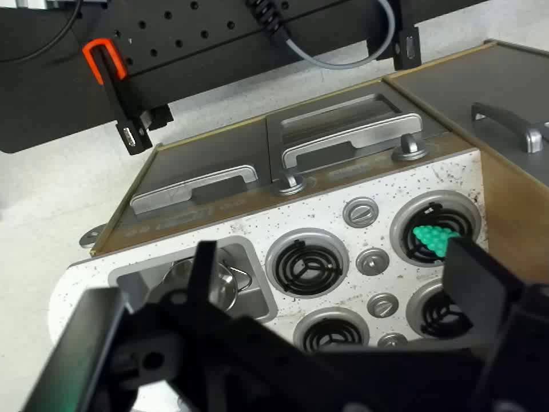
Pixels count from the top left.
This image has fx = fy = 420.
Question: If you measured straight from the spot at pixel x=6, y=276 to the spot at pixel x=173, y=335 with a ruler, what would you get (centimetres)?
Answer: Around 151.0cm.

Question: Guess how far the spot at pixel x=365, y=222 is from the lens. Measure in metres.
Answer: Around 0.654m.

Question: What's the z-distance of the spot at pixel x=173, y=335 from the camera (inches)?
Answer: Around 4.1in.

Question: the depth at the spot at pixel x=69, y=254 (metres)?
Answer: Around 1.308m.

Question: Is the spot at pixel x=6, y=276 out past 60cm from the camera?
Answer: Yes.

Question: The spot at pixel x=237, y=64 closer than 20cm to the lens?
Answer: No.

